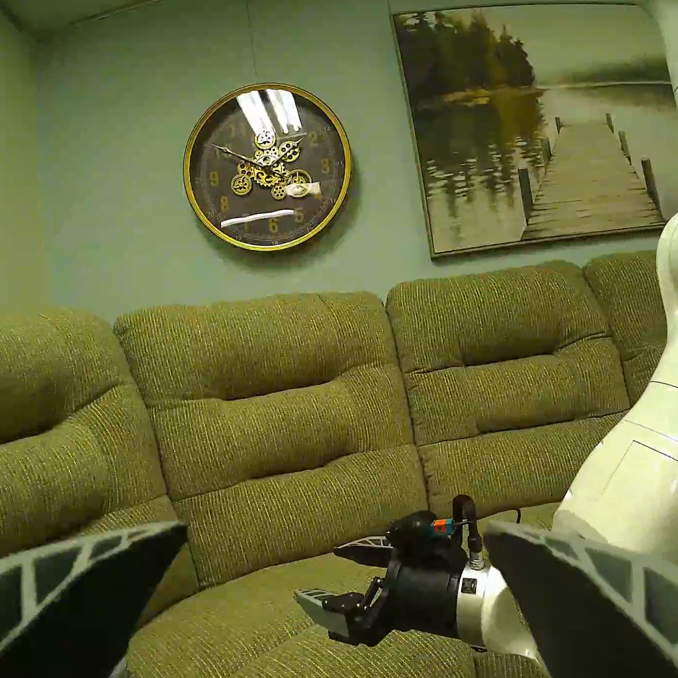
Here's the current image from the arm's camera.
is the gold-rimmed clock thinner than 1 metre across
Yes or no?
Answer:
Yes.
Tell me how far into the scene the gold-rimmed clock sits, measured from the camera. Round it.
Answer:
1.6 metres.
